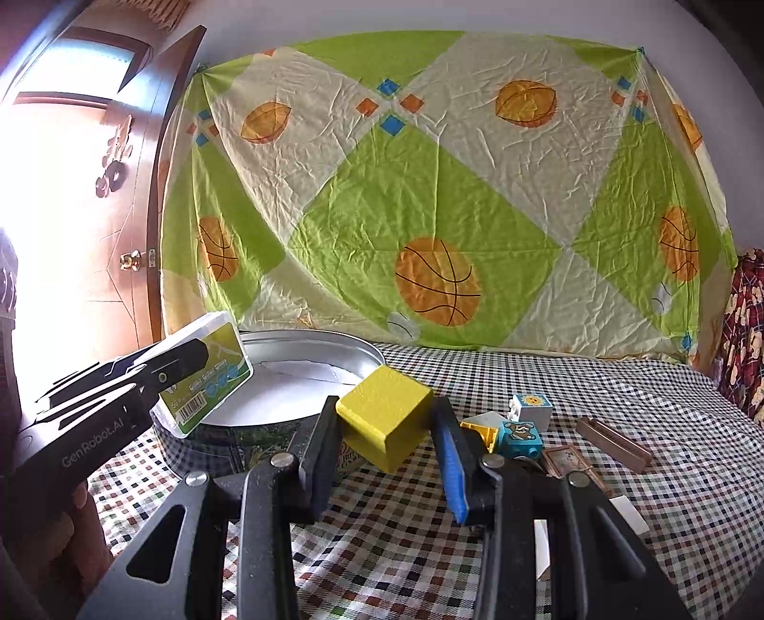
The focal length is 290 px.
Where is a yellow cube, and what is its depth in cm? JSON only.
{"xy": [387, 420], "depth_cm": 9.5}
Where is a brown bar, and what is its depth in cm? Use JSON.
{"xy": [614, 446], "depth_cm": 20.3}
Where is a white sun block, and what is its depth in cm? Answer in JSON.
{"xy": [533, 408], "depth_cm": 26.5}
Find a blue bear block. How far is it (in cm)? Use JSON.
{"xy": [521, 437], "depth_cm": 21.3}
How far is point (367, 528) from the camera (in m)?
0.157
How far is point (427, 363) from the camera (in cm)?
48.6
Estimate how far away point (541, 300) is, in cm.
47.9
